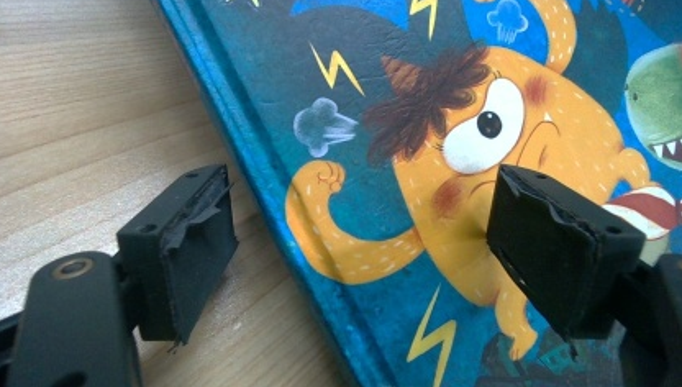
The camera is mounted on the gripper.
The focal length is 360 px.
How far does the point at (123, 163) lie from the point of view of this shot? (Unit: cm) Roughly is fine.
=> 11 centimeters.
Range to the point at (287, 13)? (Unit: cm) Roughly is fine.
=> Maybe 11 centimeters.
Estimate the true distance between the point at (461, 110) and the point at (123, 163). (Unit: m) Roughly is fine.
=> I'd say 0.11 meters.
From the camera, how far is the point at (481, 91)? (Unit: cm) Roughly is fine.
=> Approximately 13 centimeters.
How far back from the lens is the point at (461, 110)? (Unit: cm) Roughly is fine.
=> Roughly 12 centimeters from the viewpoint.
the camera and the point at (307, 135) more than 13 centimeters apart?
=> No.
